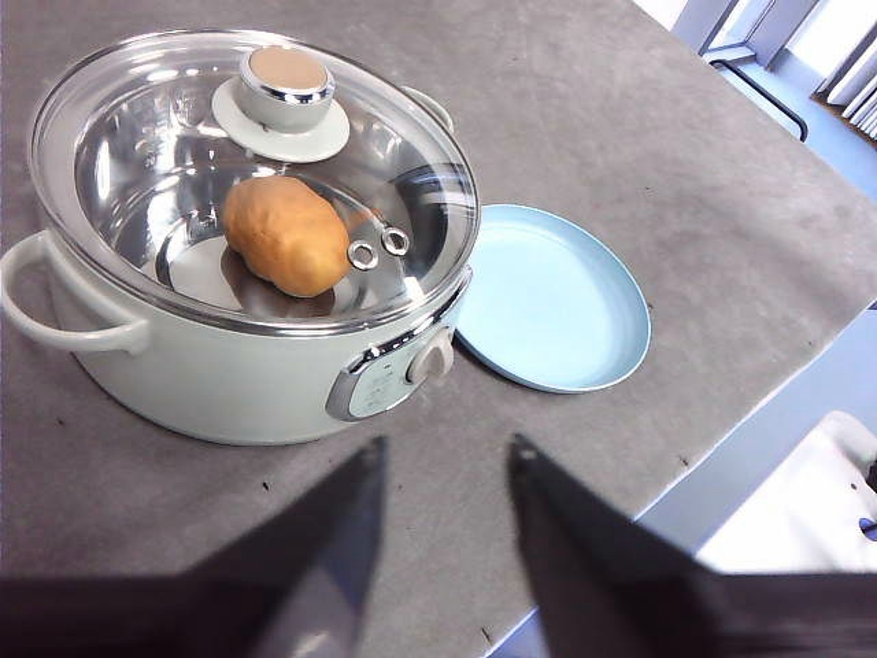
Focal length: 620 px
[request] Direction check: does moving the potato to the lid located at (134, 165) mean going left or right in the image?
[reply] left
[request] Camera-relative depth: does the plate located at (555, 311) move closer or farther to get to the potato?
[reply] closer
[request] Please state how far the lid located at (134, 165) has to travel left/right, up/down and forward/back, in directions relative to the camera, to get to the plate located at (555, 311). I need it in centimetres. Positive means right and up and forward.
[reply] 28.4, -8.4, 16.3
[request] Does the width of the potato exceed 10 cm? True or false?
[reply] False
